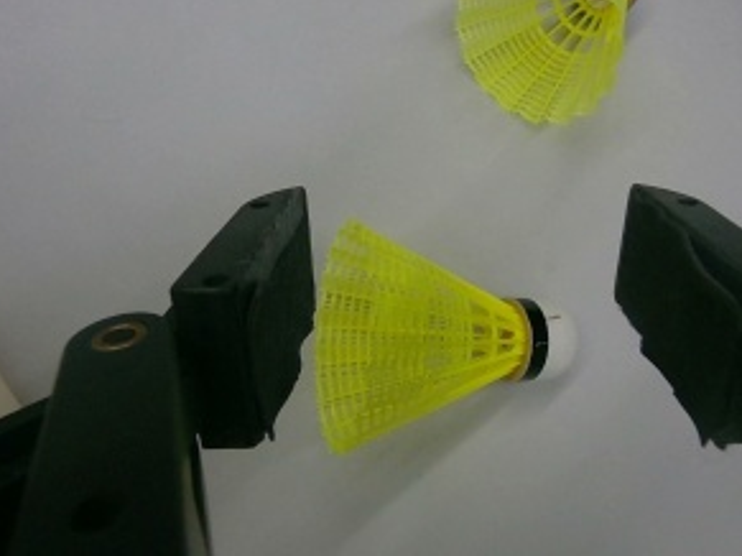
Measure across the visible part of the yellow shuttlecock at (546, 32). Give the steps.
Real span ≈ 6.1 cm
Endpoints: (456, 23), (624, 40)
Span in the image = sqrt((624 - 456)^2 + (40 - 23)^2) = 169 px
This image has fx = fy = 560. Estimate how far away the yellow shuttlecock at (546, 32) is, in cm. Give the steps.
Distance = focal length * real span / span in the image = 560 * 6.1 / 169 = 20.2 cm
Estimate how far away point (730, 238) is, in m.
0.085
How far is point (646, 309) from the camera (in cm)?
9.8
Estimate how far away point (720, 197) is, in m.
0.220
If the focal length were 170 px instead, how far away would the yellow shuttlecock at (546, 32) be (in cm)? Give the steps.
Distance = focal length * real span / span in the image = 170 * 6.1 / 169 = 6.1 cm
